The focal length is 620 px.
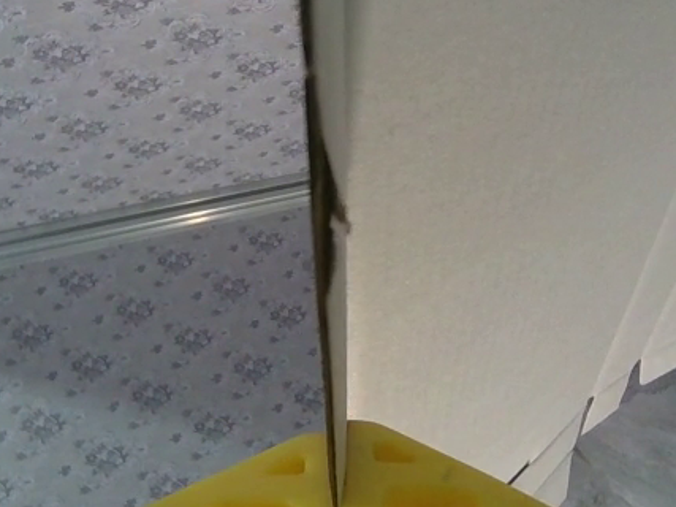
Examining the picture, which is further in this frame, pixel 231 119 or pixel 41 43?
pixel 231 119

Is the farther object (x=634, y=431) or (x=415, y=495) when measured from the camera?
(x=634, y=431)

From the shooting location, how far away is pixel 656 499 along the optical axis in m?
0.566

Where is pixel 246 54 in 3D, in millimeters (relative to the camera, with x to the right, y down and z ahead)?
(-98, -212, 650)

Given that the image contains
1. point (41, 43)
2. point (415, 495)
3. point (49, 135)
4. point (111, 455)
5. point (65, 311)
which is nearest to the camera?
point (415, 495)

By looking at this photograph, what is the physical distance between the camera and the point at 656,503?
56.6cm

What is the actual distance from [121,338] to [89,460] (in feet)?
0.495

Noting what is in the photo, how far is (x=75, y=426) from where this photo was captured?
74.7 cm

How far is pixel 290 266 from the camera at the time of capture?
882 mm

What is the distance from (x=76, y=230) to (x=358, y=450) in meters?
0.830

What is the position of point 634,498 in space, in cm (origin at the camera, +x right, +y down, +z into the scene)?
(28.1, 23.1, 59.4)

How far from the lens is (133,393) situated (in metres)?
0.774

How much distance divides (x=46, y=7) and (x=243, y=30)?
18.4 cm

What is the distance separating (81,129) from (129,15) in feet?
0.561

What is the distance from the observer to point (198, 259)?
863 mm

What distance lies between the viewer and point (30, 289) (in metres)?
0.807

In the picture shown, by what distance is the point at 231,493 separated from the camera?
0.240ft

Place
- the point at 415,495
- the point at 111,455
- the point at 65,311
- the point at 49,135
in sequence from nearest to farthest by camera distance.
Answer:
1. the point at 415,495
2. the point at 49,135
3. the point at 111,455
4. the point at 65,311

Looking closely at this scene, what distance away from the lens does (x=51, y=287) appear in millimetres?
812

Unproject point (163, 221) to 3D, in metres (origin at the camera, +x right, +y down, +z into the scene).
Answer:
(-0.245, -0.046, 0.865)

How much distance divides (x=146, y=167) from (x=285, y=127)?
0.184 meters

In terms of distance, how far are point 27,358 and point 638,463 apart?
2.284ft

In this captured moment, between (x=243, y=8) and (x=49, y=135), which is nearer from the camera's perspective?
(x=243, y=8)
